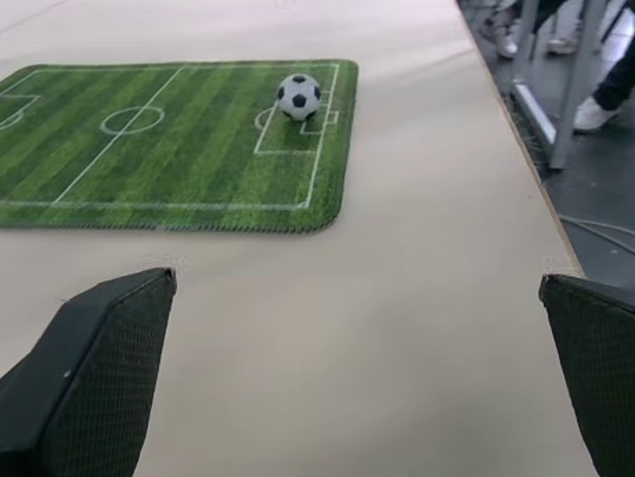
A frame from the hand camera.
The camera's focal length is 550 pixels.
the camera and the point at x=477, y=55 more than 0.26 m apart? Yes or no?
yes
